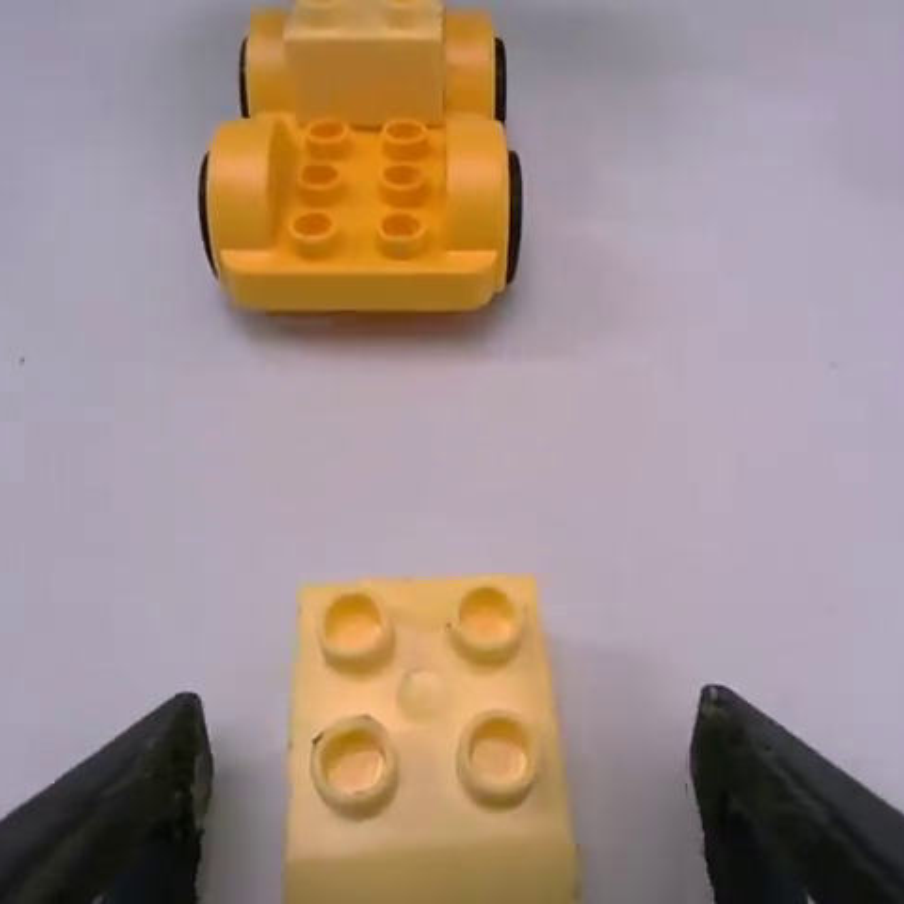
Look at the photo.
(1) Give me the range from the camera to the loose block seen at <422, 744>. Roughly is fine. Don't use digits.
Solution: eight centimetres
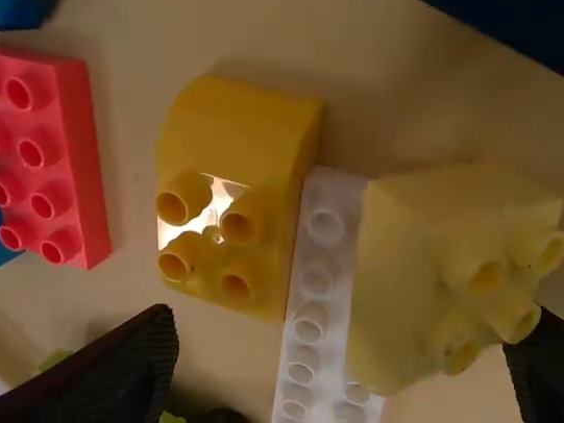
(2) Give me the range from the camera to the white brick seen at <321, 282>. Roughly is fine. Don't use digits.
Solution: ten centimetres
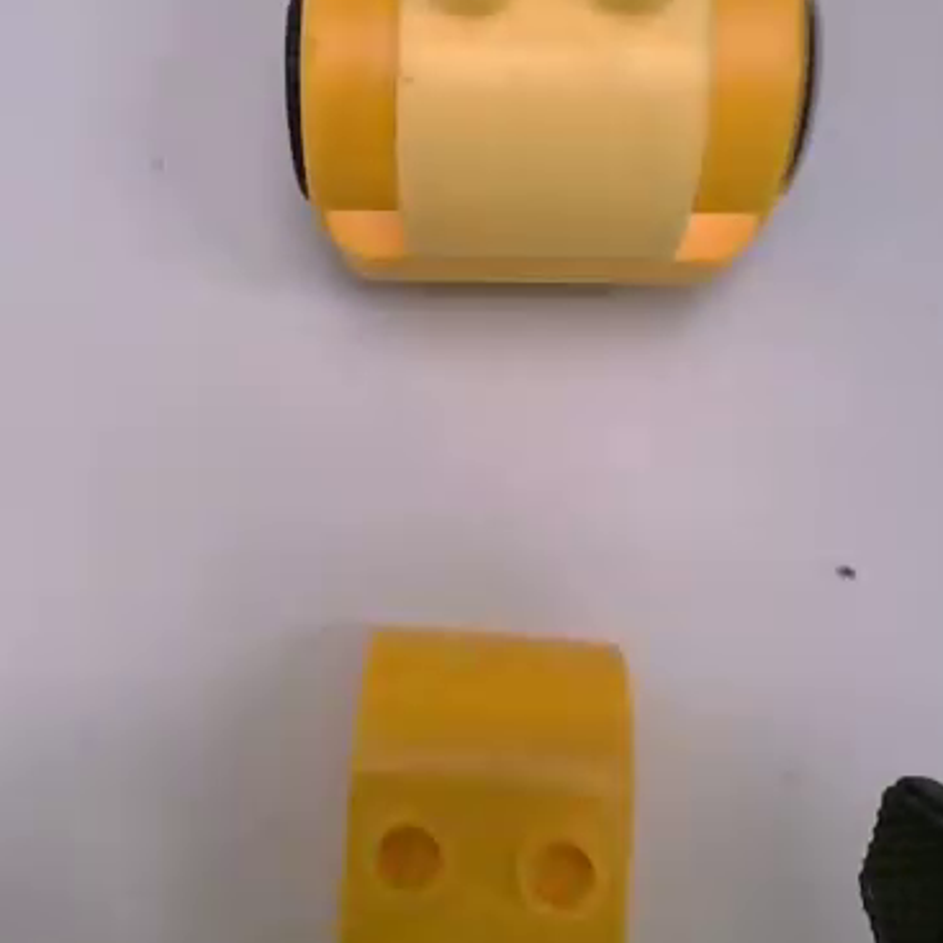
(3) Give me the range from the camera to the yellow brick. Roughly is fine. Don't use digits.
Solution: eleven centimetres
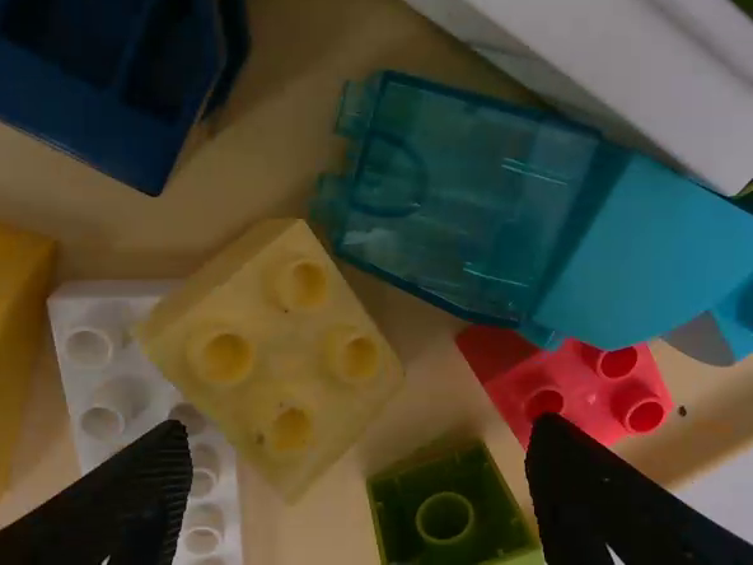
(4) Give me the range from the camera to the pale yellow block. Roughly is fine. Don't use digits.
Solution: nine centimetres
